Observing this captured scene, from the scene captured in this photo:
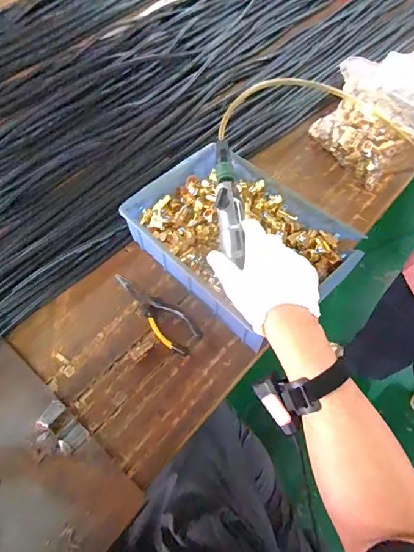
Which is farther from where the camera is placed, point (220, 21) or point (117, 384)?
point (220, 21)

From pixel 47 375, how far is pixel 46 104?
551mm

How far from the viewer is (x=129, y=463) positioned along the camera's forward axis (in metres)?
0.474

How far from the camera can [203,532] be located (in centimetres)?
57.0

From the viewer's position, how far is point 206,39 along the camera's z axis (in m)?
0.891

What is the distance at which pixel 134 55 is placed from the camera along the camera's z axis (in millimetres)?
863

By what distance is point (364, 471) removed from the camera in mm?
388

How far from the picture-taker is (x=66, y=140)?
0.731 m

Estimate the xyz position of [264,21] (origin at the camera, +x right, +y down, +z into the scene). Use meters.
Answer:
(0.138, -0.614, 0.932)

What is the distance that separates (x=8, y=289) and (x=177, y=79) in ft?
1.823

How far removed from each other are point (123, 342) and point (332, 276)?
302 mm

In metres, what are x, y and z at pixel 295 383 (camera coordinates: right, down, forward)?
(0.095, 0.115, 0.414)

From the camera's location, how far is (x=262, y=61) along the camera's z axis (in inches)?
34.06

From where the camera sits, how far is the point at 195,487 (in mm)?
613

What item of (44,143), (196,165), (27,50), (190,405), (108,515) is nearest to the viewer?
(108,515)

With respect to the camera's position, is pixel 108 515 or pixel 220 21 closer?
pixel 108 515

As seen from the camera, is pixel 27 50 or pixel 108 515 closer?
pixel 108 515

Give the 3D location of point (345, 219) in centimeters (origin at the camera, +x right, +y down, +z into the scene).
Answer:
(23.2, -9.5, 64.9)

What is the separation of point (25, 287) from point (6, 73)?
552mm

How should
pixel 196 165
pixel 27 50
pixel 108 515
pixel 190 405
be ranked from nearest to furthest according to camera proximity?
pixel 108 515 → pixel 190 405 → pixel 196 165 → pixel 27 50

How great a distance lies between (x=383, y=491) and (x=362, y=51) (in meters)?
0.906

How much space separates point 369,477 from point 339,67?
795mm

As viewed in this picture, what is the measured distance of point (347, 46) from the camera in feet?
2.914
